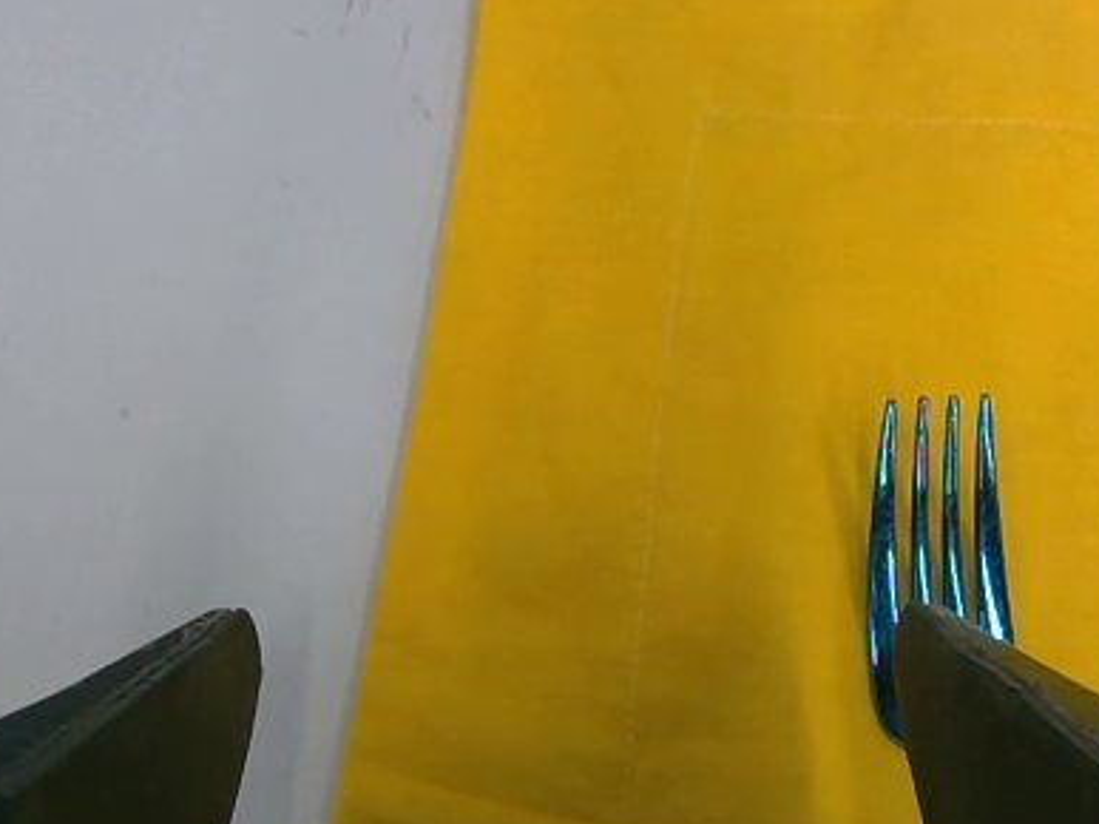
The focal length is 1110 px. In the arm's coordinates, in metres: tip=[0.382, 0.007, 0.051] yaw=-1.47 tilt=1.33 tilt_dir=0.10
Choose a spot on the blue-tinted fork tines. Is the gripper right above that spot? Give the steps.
Blue-tinted fork tines: pixel (921, 535)
Spot straight below the gripper: (574, 708)
Gap right in the picture ≈ 0.059 m
Gap up in the picture ≈ 0.029 m
Picture right, in the arm's axes = (cos(yaw), sin(yaw)) = (cos(-1.47), sin(-1.47)) = (0.101, -0.995)
Picture up, in the arm's axes = (-sin(yaw), cos(yaw)) = (0.995, 0.101)
Move = gap right × picture right + gap up × picture up = 0.059 × (0.101, -0.995) + 0.029 × (0.995, 0.101) = (0.035, -0.056) m
Target = tip + move = (0.382, 0.007) + (0.035, -0.056) = (0.417, -0.049) m
Length of the move = √(0.035² + (-0.056)²) = 0.066 m
Lined up (within 0.02 m)? 0.066 ≥ 0.02, so no
